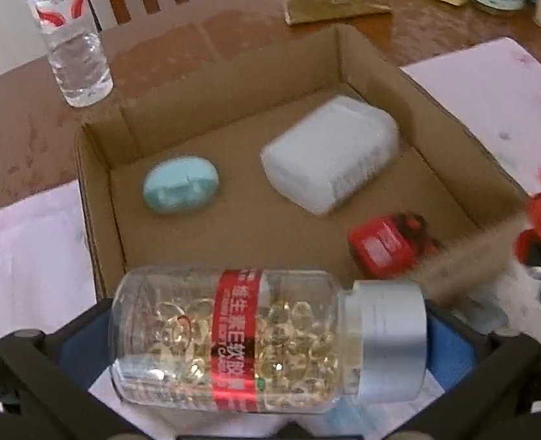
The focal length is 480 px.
**Question:** Along the viewing direction, how far away is the point at (x=134, y=118)? Use cm. Roughly is fine. Don't use digits.
**Answer:** Thirty-eight centimetres.

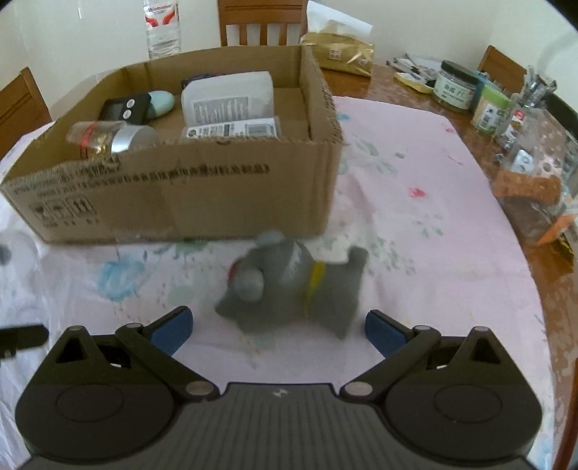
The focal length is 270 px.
**Question:** Along the viewing direction, how far away is the point at (x=466, y=65)? Use cm. Roughly is fine. Don't use digits.
**Answer:** Eighty-eight centimetres.

